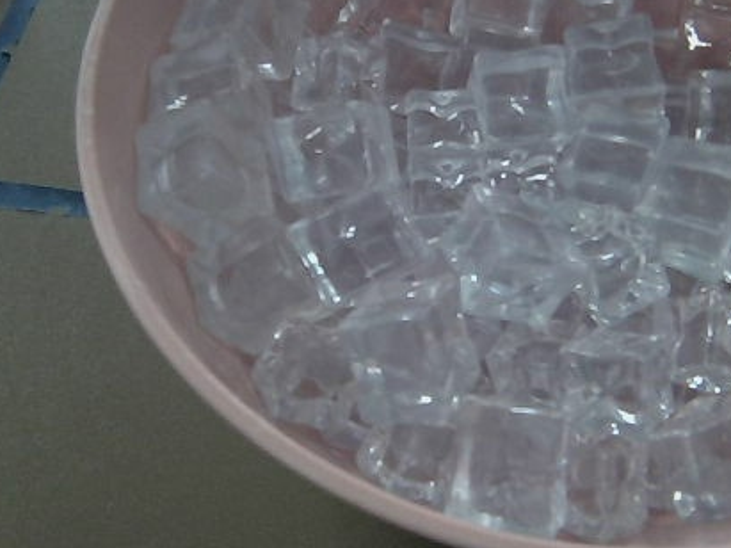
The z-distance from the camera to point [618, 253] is 7 inches.
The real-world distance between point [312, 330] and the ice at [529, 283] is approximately 2 inches.
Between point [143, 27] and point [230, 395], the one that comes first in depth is point [230, 395].
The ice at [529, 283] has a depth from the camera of 7 inches.
